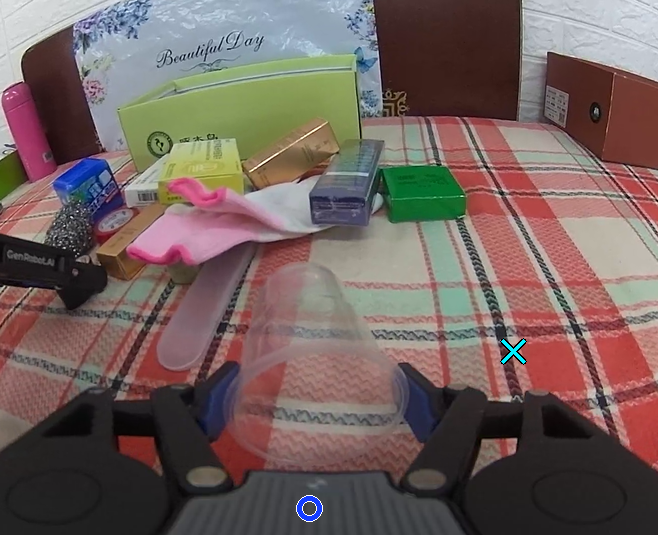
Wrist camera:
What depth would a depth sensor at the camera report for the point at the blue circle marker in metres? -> 0.048 meters.
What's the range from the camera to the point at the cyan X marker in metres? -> 0.176 meters.
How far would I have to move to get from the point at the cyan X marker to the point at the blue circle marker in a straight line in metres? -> 0.163 meters.
